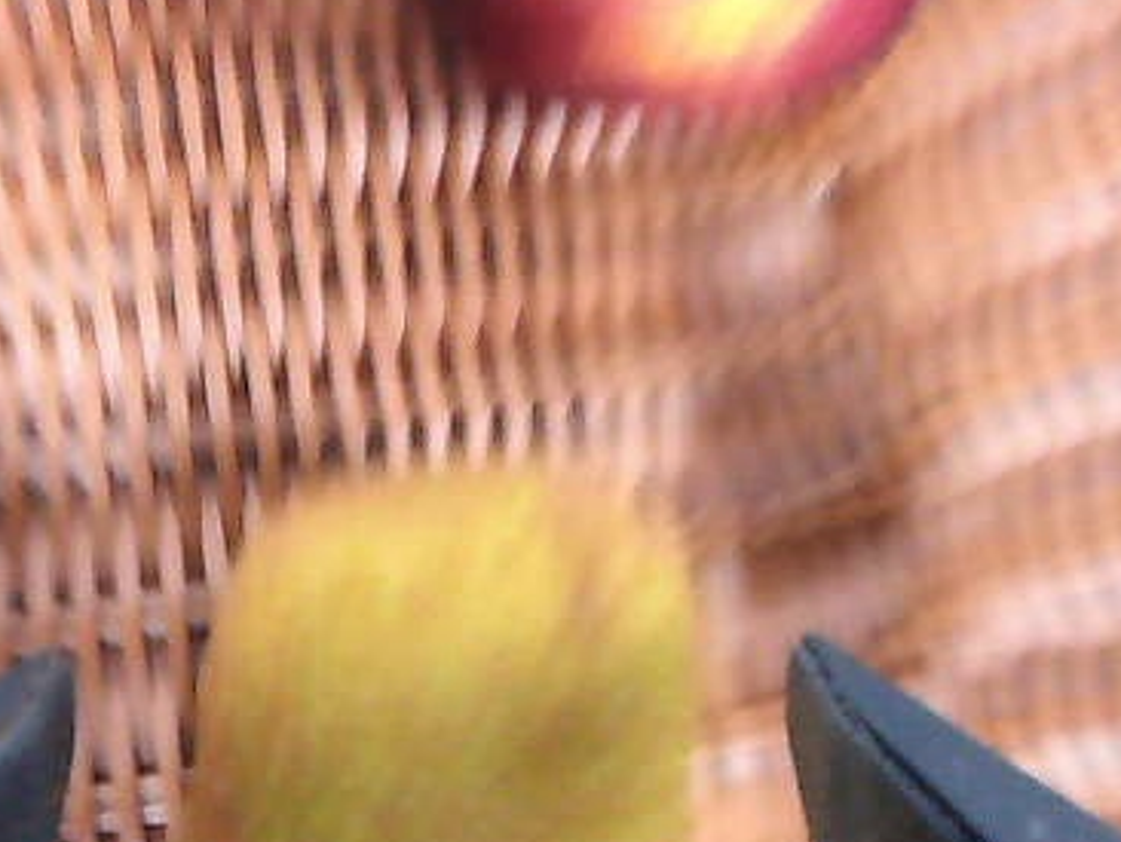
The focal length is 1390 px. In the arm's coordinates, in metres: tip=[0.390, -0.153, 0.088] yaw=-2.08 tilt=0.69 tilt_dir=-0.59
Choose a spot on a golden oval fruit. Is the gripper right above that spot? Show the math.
Golden oval fruit: at (445, 779)
Going straight down, the gripper lands at: (445, 689)
Gap right in the picture ≈ 0.000 m
Gap up in the picture ≈ -0.008 m
Picture right, in the arm's axes = (cos(yaw), sin(yaw)) = (cos(-2.08), sin(-2.08)) = (-0.487, -0.873)
Picture up, in the arm's axes = (-sin(yaw), cos(yaw)) = (0.873, -0.487)
Move = gap right × picture right + gap up × picture up = 0.000 × (-0.487, -0.873) + (-0.008) × (0.873, -0.487) = (-0.007, 0.004) m
New position = tip + move = (0.390, -0.153) + (-0.007, 0.004) = (0.383, -0.149) m
Length of the move = √((-0.007)² + 0.004²) = 0.008 m
Lined up (within 0.02 m)? 0.008 < 0.02, so yes
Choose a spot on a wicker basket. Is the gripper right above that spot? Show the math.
Wicker basket: at (50, 292)
Going straight down, the gripper lands at: (445, 689)
Gap right in the picture ≈ -0.049 m
Gap up in the picture ≈ 0.054 m
Picture right, in the arm's axes = (cos(yaw), sin(yaw)) = (cos(-2.08), sin(-2.08)) = (-0.487, -0.873)
Picture up, in the arm's axes = (-sin(yaw), cos(yaw)) = (0.873, -0.487)
Move = gap right × picture right + gap up × picture up = -0.049 × (-0.487, -0.873) + 0.054 × (0.873, -0.487) = (0.071, 0.016) m
New position = tip + move = (0.390, -0.153) + (0.071, 0.016) = (0.461, -0.137) m
Length of the move = √(0.071² + 0.016²) = 0.073 m
Lined up (within 0.02 m)? 0.073 ≥ 0.02, so no
